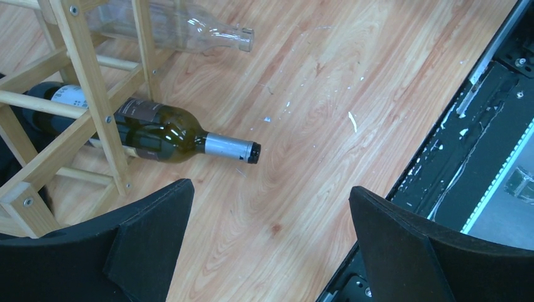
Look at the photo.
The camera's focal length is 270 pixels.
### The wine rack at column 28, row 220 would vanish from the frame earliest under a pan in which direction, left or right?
right

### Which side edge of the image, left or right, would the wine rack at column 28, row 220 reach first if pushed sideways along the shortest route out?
left

